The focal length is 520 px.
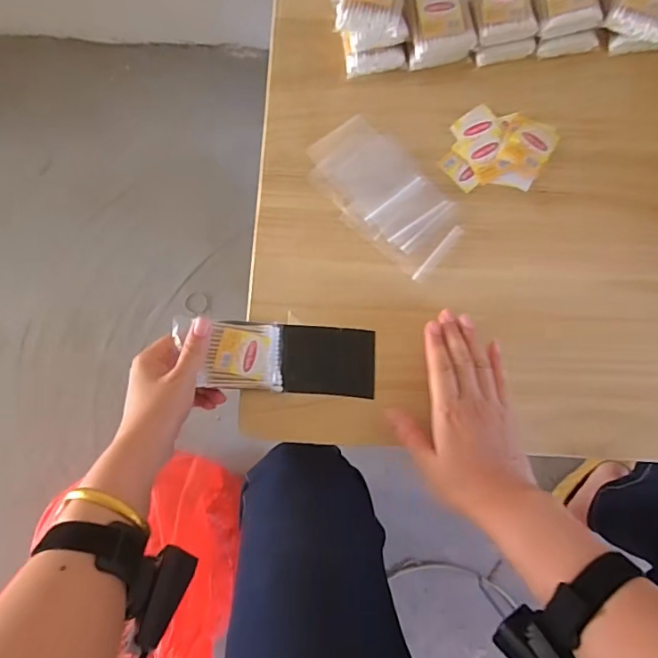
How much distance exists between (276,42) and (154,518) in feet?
2.068

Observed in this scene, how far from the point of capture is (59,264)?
1.064 m

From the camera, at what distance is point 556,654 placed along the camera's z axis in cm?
32.0

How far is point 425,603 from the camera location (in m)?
0.912

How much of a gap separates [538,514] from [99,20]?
177.2 centimetres

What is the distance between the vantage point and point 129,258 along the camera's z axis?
1048mm

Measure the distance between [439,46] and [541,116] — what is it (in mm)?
130

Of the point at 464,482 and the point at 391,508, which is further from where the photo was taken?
the point at 391,508

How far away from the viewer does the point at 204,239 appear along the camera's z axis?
3.394ft

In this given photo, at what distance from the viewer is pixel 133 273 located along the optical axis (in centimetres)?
103.8

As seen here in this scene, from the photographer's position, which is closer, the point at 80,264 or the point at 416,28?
the point at 416,28

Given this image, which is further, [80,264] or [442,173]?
[80,264]

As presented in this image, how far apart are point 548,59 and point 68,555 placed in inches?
23.59

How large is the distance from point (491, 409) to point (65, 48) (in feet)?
4.044

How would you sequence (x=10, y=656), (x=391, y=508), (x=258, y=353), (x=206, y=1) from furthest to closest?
1. (x=206, y=1)
2. (x=391, y=508)
3. (x=258, y=353)
4. (x=10, y=656)

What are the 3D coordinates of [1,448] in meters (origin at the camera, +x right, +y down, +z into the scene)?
(-0.612, 0.226, 0.978)

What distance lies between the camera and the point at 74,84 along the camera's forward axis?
1170 mm

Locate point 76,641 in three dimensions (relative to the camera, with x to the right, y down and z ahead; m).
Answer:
(-0.143, 0.178, 0.289)

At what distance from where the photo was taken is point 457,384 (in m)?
0.429

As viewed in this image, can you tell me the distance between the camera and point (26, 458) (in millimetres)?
959

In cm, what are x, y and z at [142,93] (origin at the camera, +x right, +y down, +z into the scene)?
(-39.0, -49.0, 113.7)

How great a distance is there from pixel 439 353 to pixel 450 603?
26.28 inches

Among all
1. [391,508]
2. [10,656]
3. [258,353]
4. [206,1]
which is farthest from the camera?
[206,1]
